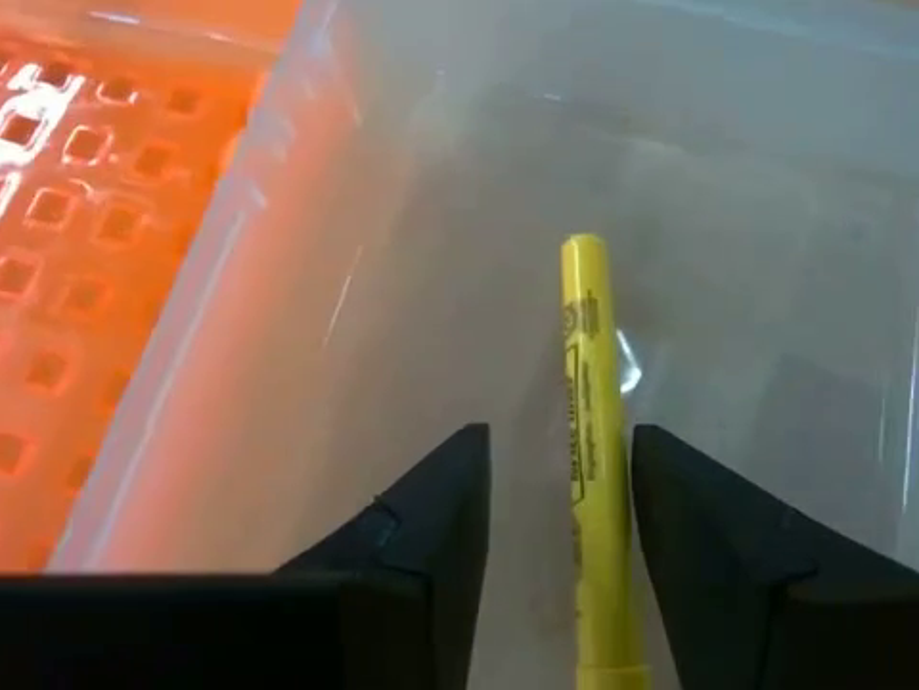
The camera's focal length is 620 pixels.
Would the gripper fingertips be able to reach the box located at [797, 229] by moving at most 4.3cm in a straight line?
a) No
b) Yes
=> a
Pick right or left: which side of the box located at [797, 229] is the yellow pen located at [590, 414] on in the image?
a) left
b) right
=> a
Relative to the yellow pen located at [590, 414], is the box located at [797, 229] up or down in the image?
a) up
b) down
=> a
